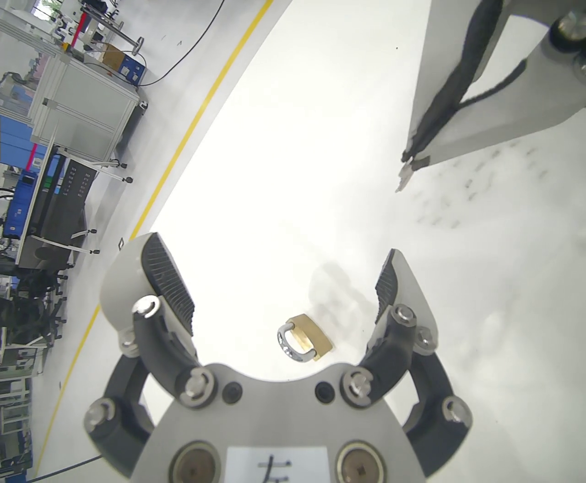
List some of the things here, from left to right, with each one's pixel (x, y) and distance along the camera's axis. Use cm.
cardboard box: [112, 57]; 248.2 cm
blue box: [130, 68]; 263.0 cm
brass padlock: [309, 335]; 20.5 cm

